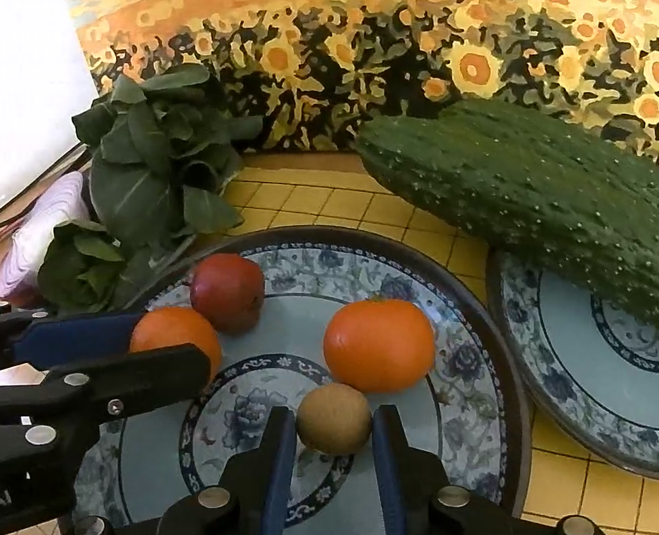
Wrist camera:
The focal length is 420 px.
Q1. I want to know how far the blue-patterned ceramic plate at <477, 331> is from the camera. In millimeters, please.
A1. Around 133 mm

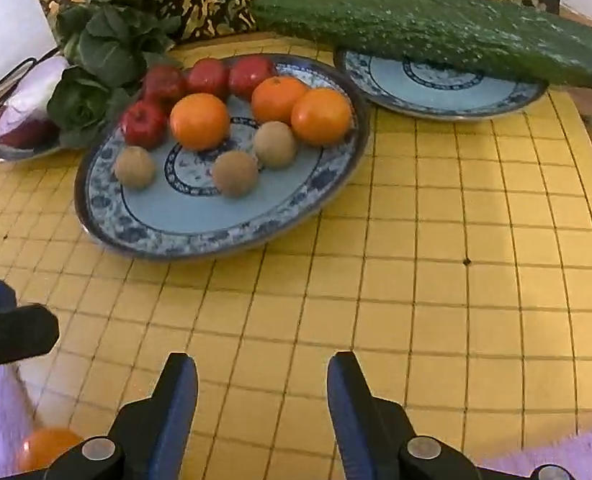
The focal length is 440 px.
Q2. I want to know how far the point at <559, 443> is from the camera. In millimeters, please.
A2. Around 127 mm

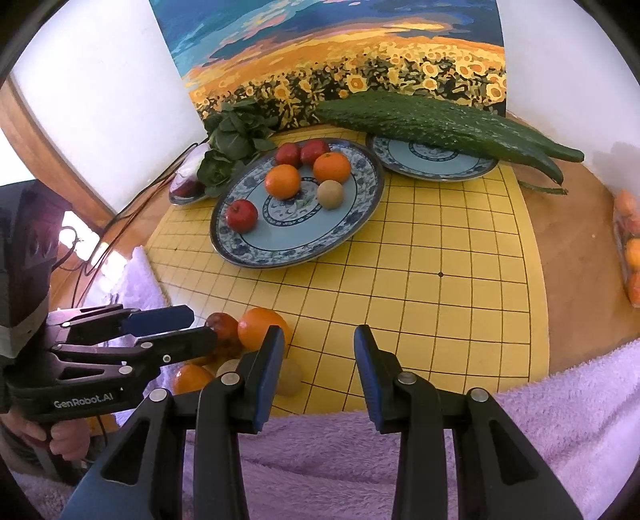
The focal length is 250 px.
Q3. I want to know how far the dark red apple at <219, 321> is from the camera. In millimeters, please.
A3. Around 157 mm

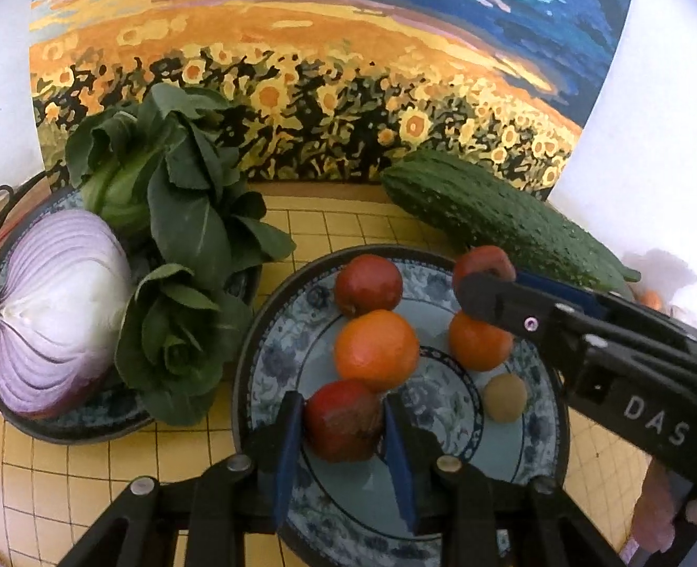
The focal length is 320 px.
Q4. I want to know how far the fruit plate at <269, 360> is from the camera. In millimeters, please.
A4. Around 128 mm

